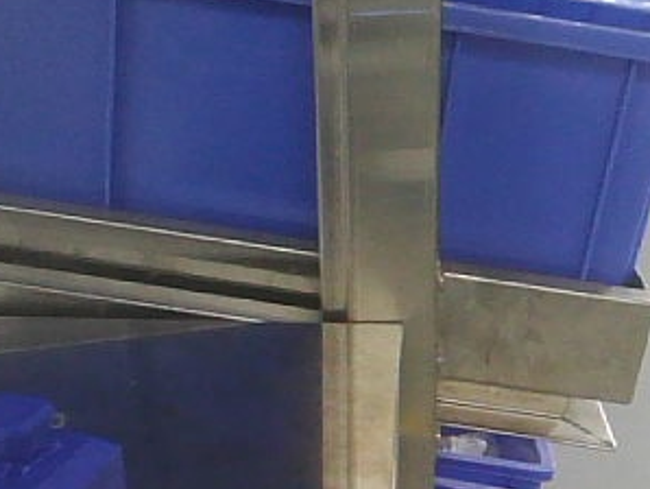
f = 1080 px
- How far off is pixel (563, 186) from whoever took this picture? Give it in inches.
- around 24.2 in
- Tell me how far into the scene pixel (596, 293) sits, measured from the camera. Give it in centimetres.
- around 60.8 cm
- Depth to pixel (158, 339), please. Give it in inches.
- around 21.6 in
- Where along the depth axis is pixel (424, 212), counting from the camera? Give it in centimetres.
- around 55.2 cm
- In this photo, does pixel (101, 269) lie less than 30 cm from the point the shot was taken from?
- nope
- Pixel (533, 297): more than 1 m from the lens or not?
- nope
